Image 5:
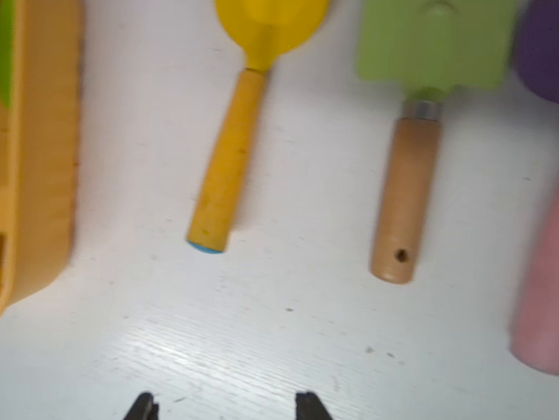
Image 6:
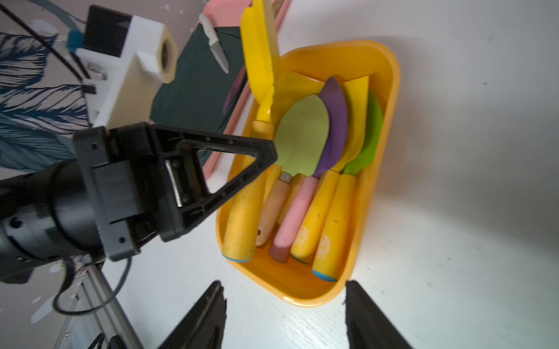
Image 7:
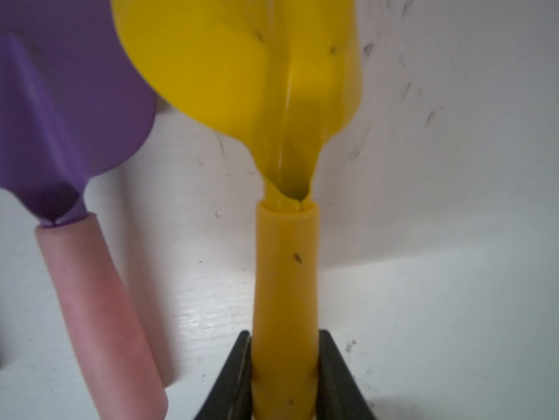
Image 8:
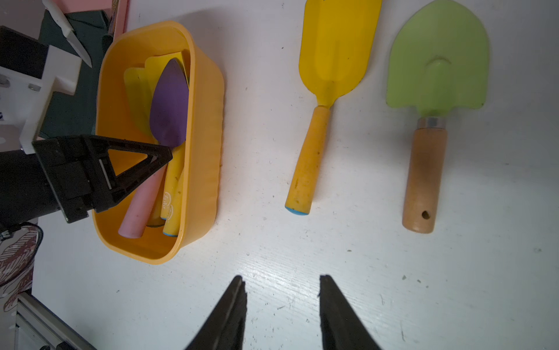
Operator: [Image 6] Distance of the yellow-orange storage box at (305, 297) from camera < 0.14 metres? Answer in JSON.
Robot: {"result": false}
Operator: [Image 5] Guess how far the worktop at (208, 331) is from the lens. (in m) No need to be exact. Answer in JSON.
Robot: {"result_m": 0.24}
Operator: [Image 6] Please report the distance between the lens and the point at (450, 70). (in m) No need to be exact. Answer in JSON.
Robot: {"result_m": 0.22}
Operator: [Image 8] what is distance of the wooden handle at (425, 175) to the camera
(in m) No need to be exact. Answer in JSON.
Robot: {"result_m": 0.16}
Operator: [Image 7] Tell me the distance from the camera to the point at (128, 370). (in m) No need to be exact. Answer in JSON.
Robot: {"result_m": 0.10}
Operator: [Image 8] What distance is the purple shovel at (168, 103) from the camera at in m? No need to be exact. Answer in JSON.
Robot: {"result_m": 0.25}
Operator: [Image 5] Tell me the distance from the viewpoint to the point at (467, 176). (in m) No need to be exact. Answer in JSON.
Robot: {"result_m": 0.21}
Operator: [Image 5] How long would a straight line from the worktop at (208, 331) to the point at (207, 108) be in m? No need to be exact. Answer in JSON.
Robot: {"result_m": 0.14}
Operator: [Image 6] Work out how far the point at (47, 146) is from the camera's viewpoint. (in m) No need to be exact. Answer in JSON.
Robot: {"result_m": 0.38}
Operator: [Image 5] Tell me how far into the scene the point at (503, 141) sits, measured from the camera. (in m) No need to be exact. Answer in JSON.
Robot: {"result_m": 0.21}
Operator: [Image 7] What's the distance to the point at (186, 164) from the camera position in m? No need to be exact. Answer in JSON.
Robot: {"result_m": 0.10}
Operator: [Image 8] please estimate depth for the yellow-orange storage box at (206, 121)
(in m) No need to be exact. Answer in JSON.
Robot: {"result_m": 0.21}
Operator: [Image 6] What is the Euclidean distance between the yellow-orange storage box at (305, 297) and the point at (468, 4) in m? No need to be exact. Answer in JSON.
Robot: {"result_m": 0.33}
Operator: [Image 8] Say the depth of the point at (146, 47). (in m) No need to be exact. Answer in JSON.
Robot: {"result_m": 0.24}
